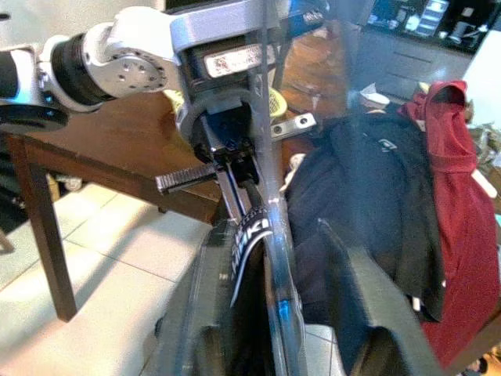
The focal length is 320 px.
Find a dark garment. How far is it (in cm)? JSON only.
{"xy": [465, 211], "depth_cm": 42.9}
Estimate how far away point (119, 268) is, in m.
1.158
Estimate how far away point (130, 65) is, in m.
0.249
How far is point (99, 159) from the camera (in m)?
0.590
